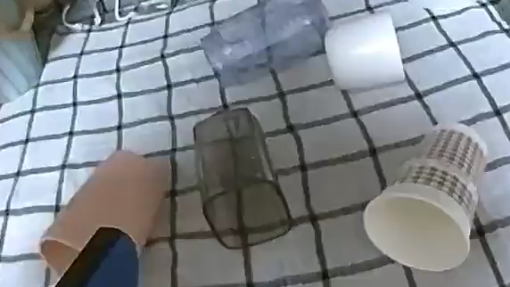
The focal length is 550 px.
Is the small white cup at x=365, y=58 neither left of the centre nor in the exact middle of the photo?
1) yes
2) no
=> 1
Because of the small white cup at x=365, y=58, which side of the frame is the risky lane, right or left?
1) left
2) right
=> 2
